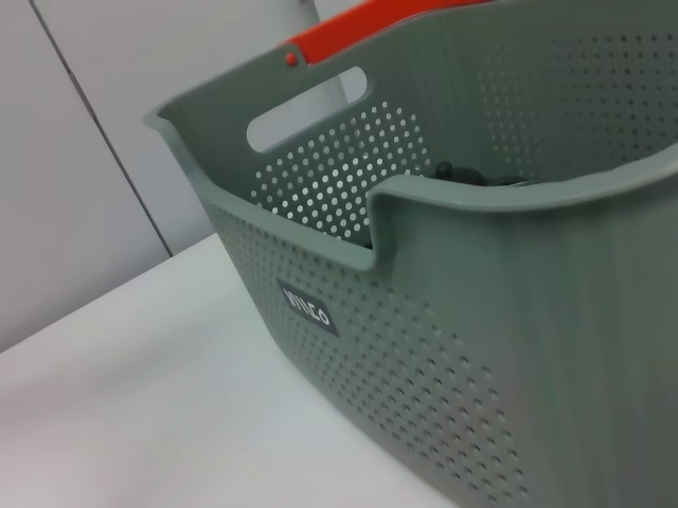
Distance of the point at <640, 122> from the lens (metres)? 0.41 m
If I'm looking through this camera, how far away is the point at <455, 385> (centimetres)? 24 cm
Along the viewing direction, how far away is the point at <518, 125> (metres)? 0.49 m
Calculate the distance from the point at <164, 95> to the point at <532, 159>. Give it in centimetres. 40 cm
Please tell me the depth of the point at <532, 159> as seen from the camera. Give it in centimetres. 50 cm
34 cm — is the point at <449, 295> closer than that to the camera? yes
